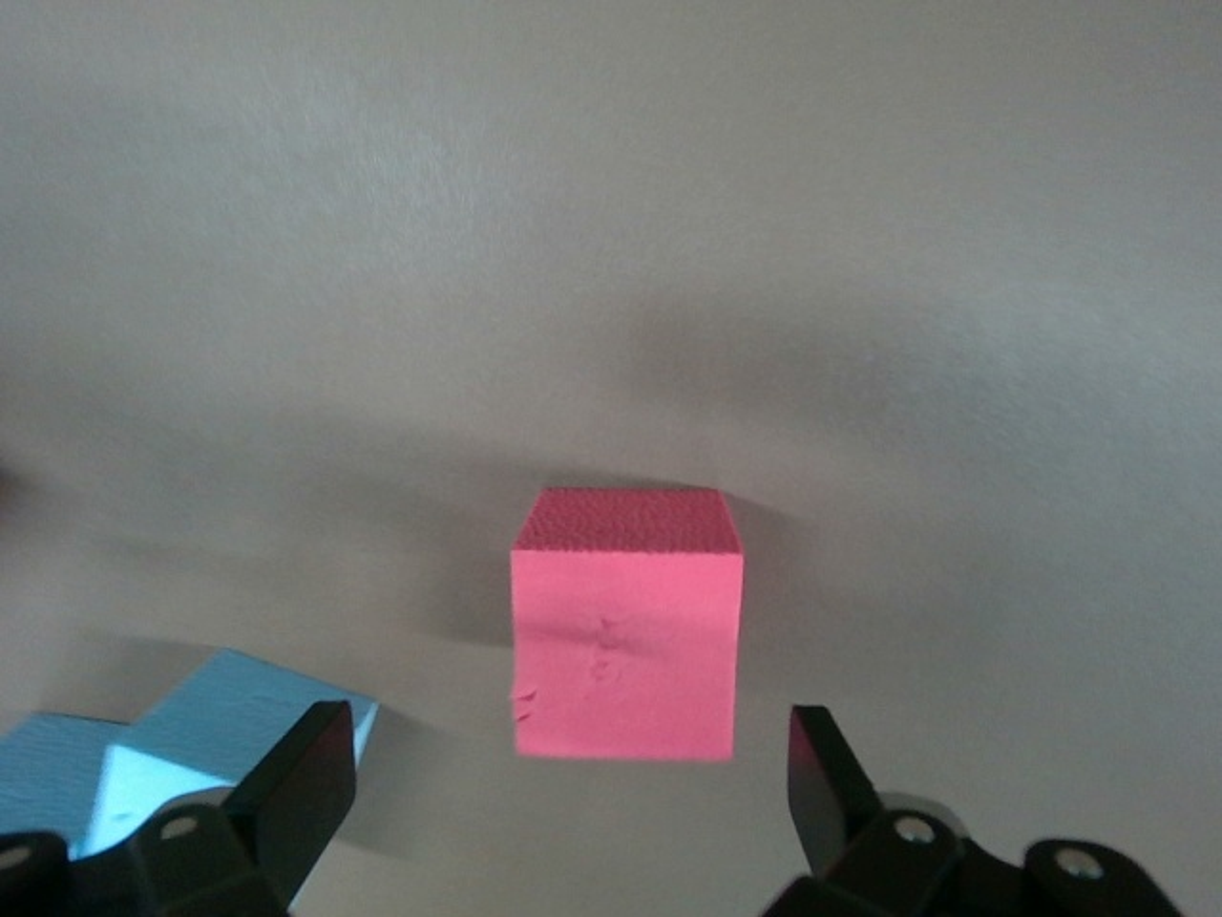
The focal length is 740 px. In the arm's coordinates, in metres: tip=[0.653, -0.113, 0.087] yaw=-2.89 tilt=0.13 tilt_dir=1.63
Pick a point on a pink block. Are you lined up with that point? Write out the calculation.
Pink block: at (625, 574)
Spot straight below the gripper: (581, 673)
Offset right in the picture ~ 0.013 m
Offset up in the picture ~ 0.029 m
Picture right, in the arm's axes = (cos(yaw), sin(yaw)) = (cos(-2.89), sin(-2.89)) = (-0.969, -0.249)
Picture up, in the arm's axes = (-sin(yaw), cos(yaw)) = (0.249, -0.969)
Move = offset right * picture right + offset up * picture up = 0.013 * (-0.969, -0.249) + 0.029 * (0.249, -0.969) = (-0.005, -0.031) m
Target = tip + move = (0.653, -0.113) + (-0.005, -0.031) = (0.648, -0.144) m
Length of the move = sqrt((-0.005)**2 + (-0.031)**2) = 0.031 m
Lined up (within 0.02 m)? 0.031 >= 0.02, so no
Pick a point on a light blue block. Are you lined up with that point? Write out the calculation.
Light blue block: at (197, 744)
Spot straight below the gripper: (581, 673)
Offset right in the picture ~ -0.120 m
Offset up in the picture ~ -0.032 m
Picture right, in the arm's axes = (cos(yaw), sin(yaw)) = (cos(-2.89), sin(-2.89)) = (-0.969, -0.249)
Picture up, in the arm's axes = (-sin(yaw), cos(yaw)) = (0.249, -0.969)
Move = offset right * picture right + offset up * picture up = -0.120 * (-0.969, -0.249) + (-0.032) * (0.249, -0.969) = (0.108, 0.061) m
Target = tip + move = (0.653, -0.113) + (0.108, 0.061) = (0.761, -0.052) m
Length of the move = sqrt(0.108**2 + 0.061**2) = 0.124 m
Lined up (within 0.02 m)? 0.124 >= 0.02, so no
